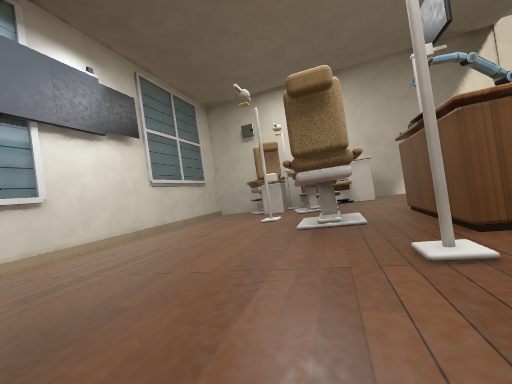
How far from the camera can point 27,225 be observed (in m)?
2.500

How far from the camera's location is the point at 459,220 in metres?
1.719

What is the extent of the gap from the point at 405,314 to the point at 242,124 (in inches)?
240.64

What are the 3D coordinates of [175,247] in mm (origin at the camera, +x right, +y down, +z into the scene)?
(-868, 598, 2518)

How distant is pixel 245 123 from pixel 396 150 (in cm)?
372.7

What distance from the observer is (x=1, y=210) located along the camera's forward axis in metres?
2.322

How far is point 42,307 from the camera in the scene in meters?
1.262

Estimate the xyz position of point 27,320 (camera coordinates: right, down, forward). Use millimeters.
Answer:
(-1091, 614, 1115)

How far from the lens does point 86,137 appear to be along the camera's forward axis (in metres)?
3.250

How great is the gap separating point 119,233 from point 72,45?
2.719 meters

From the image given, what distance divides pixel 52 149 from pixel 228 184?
13.475ft

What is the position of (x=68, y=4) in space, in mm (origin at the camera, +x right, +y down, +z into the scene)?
(-2349, -2349, 2926)

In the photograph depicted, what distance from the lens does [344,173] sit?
2.258 metres

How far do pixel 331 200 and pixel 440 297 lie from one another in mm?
1851

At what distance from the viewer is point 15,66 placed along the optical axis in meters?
2.452

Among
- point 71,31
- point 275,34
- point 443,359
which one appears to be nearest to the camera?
point 443,359

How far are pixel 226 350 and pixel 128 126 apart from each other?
12.946 feet

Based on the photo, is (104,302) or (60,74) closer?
(104,302)

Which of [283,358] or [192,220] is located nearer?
[283,358]

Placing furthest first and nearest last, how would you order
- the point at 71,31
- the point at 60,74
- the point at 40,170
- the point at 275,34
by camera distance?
the point at 275,34
the point at 71,31
the point at 60,74
the point at 40,170

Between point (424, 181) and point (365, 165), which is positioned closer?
point (424, 181)

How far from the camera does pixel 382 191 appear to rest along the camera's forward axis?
5358 millimetres

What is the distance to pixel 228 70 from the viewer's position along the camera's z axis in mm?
4951
